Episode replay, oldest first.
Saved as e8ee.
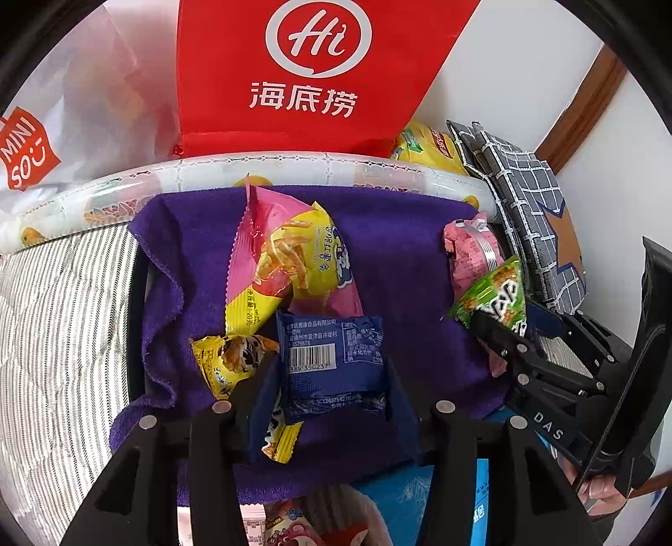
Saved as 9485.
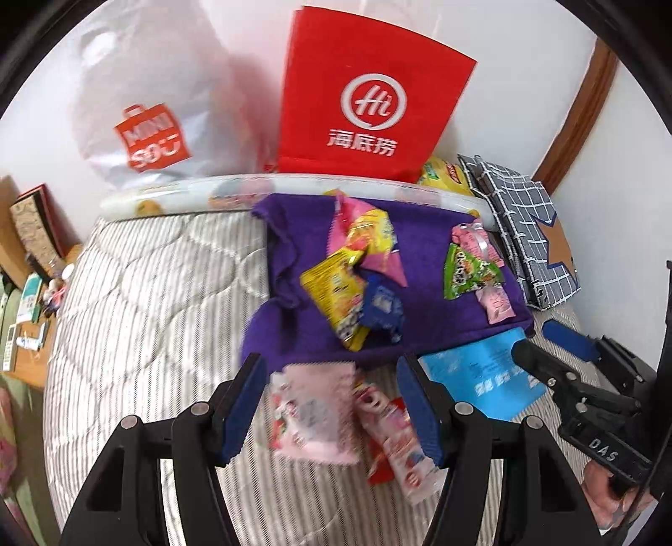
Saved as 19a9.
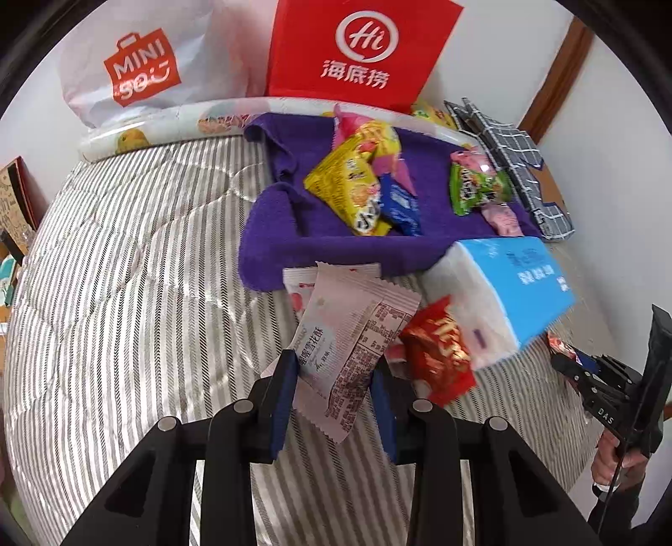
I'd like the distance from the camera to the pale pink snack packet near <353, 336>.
110mm.
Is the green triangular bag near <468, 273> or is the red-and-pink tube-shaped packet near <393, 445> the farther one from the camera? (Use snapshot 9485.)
The green triangular bag.
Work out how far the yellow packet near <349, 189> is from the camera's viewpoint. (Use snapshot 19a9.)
185mm.
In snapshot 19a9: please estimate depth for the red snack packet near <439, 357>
148mm.
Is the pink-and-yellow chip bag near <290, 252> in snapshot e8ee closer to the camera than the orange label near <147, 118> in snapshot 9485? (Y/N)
Y.
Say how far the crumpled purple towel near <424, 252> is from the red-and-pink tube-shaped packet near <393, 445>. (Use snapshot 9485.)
256mm.
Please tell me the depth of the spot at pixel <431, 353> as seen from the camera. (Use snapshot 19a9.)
150mm.
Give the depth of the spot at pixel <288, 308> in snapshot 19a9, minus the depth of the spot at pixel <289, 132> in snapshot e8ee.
-43mm.
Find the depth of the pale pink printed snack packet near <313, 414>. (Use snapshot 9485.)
164mm.
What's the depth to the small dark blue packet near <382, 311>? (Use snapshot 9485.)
239mm.
